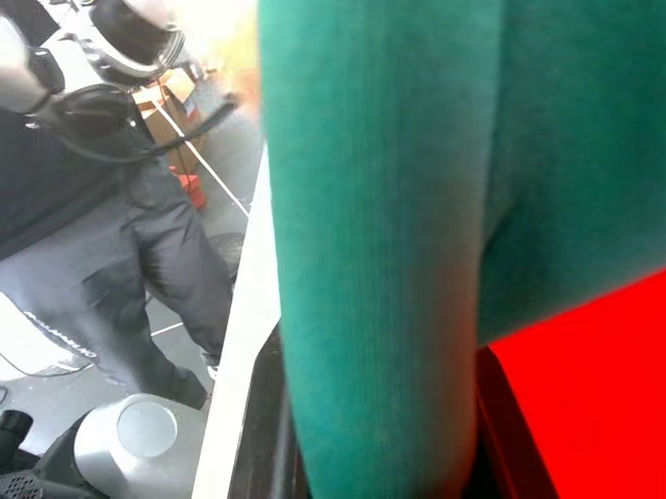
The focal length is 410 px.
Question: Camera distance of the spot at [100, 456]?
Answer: Roughly 30.6 centimetres

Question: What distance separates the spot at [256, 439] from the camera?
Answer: Roughly 5.9 centimetres

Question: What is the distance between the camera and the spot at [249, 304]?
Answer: Roughly 30.3 centimetres

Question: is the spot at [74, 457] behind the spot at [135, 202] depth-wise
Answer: No

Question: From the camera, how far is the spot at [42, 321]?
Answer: Roughly 65.1 centimetres

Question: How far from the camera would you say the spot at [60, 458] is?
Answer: Roughly 29.6 centimetres

